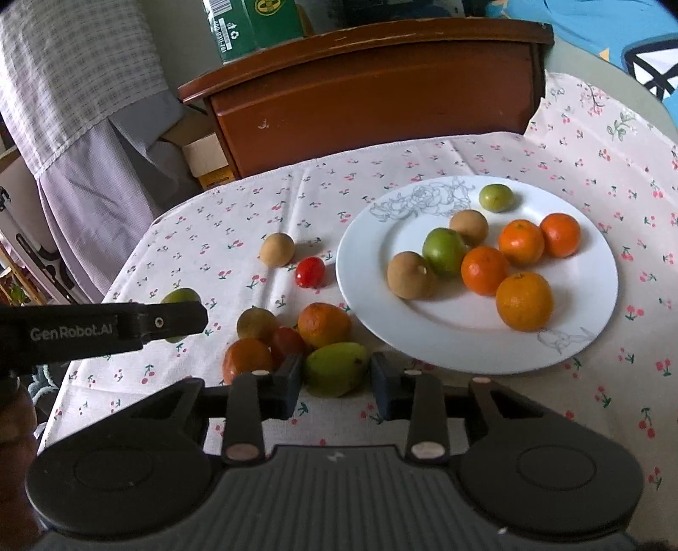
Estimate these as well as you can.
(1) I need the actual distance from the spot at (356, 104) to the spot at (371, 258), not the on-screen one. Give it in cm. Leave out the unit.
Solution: 24.0
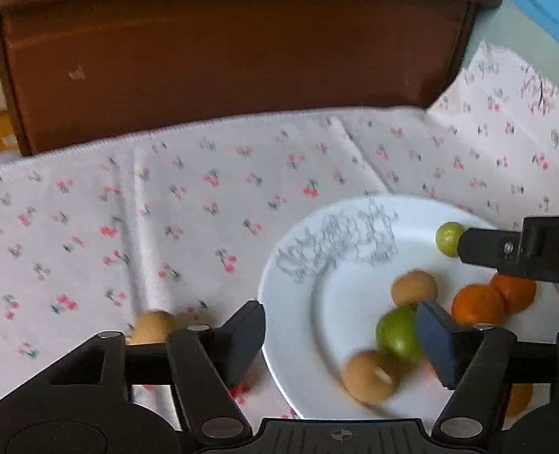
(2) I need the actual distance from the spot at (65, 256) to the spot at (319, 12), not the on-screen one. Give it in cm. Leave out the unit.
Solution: 27.2
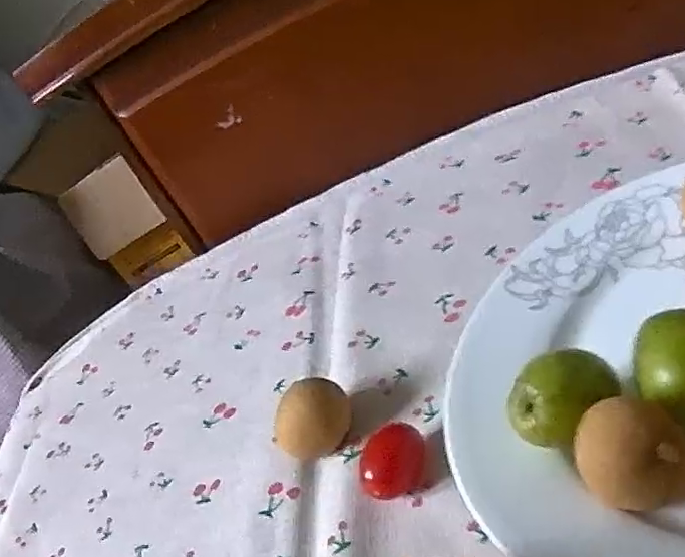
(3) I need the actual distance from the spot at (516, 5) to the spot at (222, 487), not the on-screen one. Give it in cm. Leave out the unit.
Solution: 27.8
